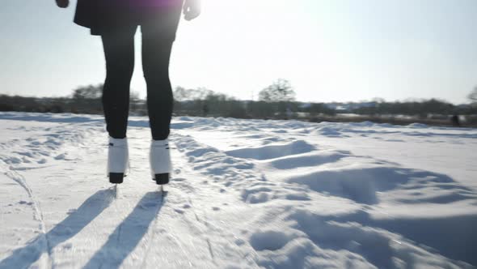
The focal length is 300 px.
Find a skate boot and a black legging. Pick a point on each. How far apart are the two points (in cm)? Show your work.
Skate boot: at (117, 160), depth ≈ 139.1 cm
Black legging: at (151, 71), depth ≈ 144.8 cm
Offset across the image ≈ 44.9 cm
Depth offset = 144.8 - 139.1 = 5.7 cm
Straight-line distance = sqrt(offset across the image^2 + depth offset^2) = sqrt(44.9^2 + 5.7^2) = 45.3 cm
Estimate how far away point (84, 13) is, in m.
1.364
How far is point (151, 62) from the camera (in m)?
1.446
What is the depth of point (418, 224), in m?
0.992
